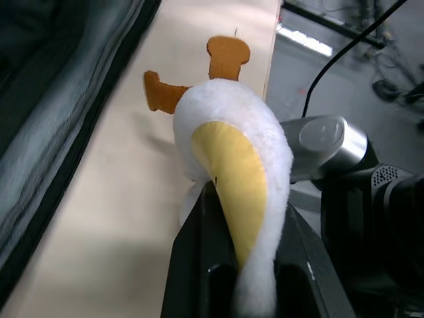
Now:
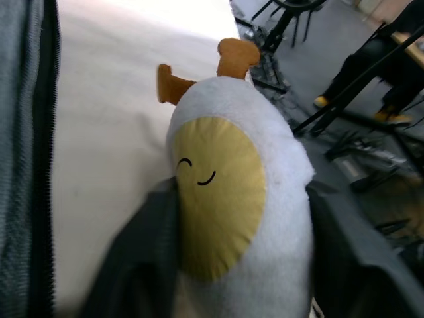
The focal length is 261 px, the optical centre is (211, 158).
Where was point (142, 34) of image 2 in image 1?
out of view
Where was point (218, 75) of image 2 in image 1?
on the gripper
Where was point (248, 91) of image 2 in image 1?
on the gripper
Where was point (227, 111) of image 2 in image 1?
moved
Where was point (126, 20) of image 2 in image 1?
out of view
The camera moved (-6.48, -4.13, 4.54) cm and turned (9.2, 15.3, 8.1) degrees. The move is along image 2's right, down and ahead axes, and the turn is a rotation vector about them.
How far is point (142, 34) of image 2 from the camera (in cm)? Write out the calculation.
Match in image 1: out of view, so can't triangulate
Depth ~ 21.0 cm
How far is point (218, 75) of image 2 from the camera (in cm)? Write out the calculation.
Match in image 1: it moves with the camera, so can't triangulate
Depth ~ 10.1 cm
